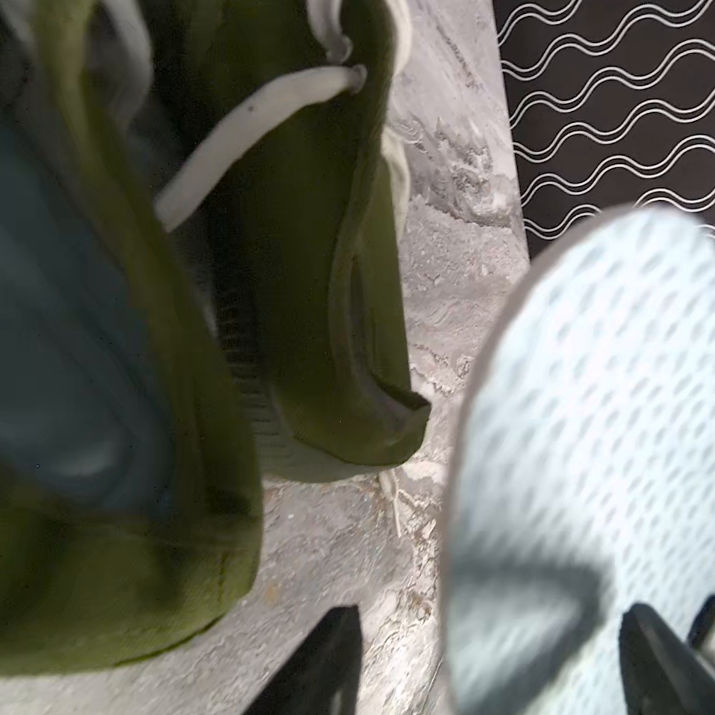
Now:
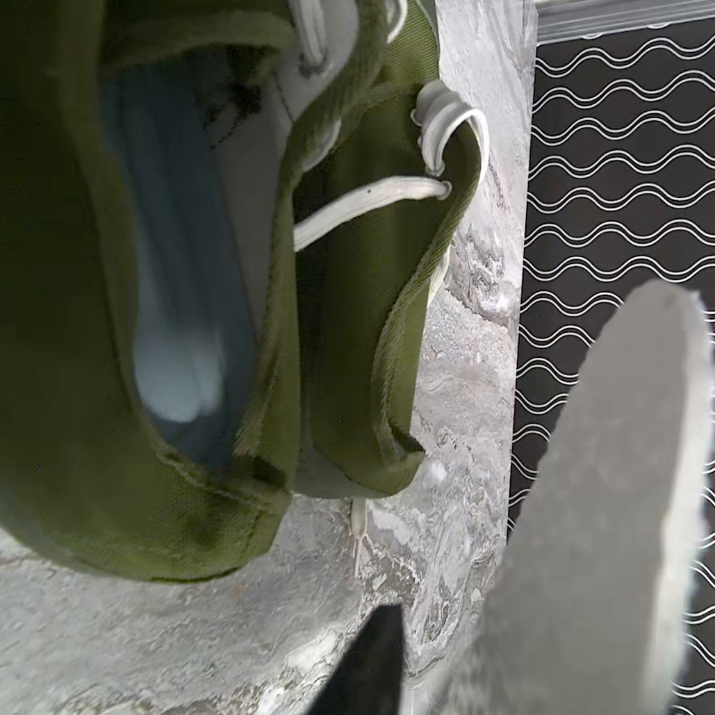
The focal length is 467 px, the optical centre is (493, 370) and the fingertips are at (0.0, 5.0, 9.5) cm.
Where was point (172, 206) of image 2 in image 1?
out of view
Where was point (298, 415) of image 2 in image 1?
[244, 420]
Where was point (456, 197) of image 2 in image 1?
[375, 85]
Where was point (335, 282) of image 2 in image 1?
[255, 243]
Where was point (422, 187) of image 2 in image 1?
[325, 82]
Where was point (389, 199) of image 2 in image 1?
[284, 112]
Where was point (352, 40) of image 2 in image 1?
out of view
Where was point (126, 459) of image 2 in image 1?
[22, 550]
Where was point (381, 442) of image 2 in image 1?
[365, 419]
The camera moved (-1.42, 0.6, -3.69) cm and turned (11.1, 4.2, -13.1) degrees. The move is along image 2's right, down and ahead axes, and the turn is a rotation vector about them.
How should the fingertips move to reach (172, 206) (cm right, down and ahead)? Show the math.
Same point in image 1: out of view, so can't triangulate
Depth by eye ≈ 13.7 cm
Right of the camera ≈ -9.4 cm
Down from the camera ≈ -4.5 cm
Offset = (right, down, depth) - fingertips = (-9.4, -4.5, 13.7) - (0.0, 5.0, 9.5) = (-9.4, -9.5, 4.2) cm
Would the fingertips close on that exact spot? no
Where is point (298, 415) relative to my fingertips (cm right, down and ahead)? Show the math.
Same point in image 1: (244, 420)
Lens distortion: small
Without the rotation = (244, 420) rotated by (-11.1, -4.2, 13.1) degrees = (174, 451)
Shift in x = 174 - 298 = -124 px
Pixels from centre = 174 - 493 = -319 px
Depth = (focal length * move right - pixels from centre * move ahead) / shift = (467 * (-1.42) - (-319) * (-3.69)) / (-124) = (-663.14 - 1177.11) / (-124) = -1840.25 / (-124) = 14.8 cm
Right of the camera = (x - centre x) * depth / focal length = (298 - 493) * 14.8 / 467 = -6.2 cm
Down from the camera = (y - centre y) * depth / focal length = (415 - 370) * 14.8 / 467 = 1.4 cm
Offset = (right, down, depth) - fingertips = (-6.2, 1.4, 14.8) - (0.0, 5.0, 9.5) = (-6.2, -3.6, 5.3) cm
Would the fingertips close on that exact spot? no
